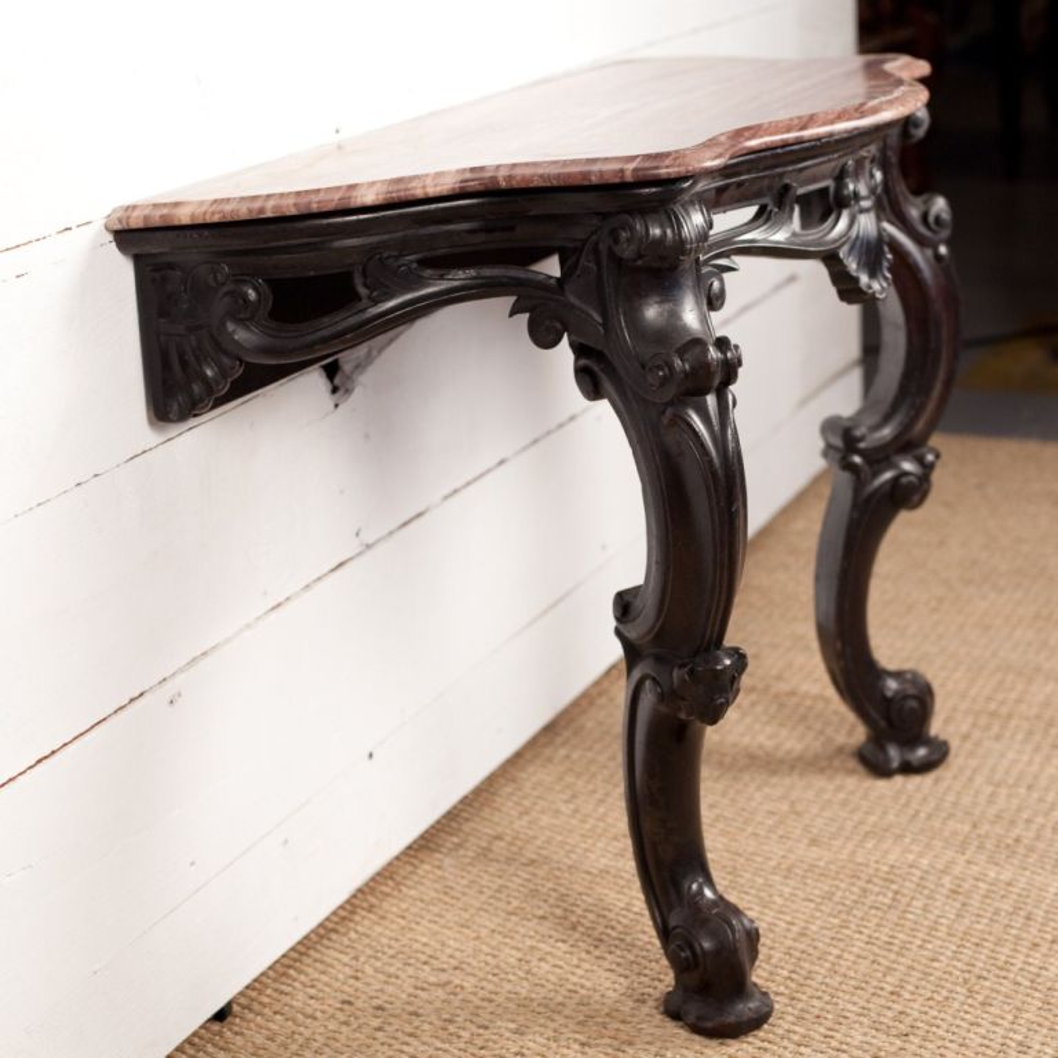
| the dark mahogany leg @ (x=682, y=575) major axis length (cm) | 80 |
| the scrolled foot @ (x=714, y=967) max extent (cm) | 16 |
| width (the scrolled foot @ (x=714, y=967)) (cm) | 8 |
